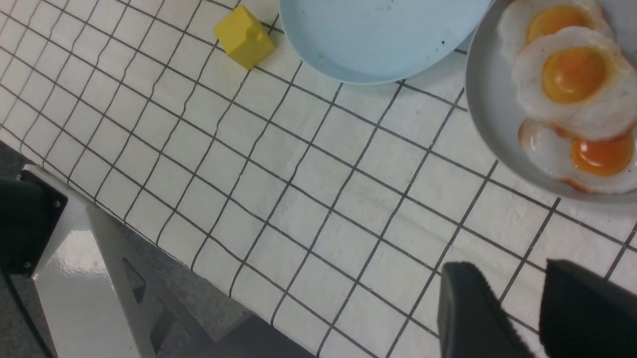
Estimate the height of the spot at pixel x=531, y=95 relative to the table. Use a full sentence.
The spot at pixel x=531, y=95 is 1.6 cm above the table.

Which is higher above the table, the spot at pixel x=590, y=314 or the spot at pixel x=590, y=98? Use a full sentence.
The one that's higher is the spot at pixel x=590, y=314.

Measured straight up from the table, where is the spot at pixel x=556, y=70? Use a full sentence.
The spot at pixel x=556, y=70 is 2.2 cm above the table.

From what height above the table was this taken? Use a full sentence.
The lens's height over the table is 34.9 cm.

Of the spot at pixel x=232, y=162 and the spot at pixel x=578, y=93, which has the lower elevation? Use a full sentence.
The one that's lower is the spot at pixel x=232, y=162.

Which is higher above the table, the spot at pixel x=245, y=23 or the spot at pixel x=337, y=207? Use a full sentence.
The one that's higher is the spot at pixel x=245, y=23.

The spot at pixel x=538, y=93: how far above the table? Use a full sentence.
Measured up from the table, the spot at pixel x=538, y=93 is at 1.6 cm.

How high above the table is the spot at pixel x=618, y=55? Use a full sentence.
Measured up from the table, the spot at pixel x=618, y=55 is at 1.9 cm.

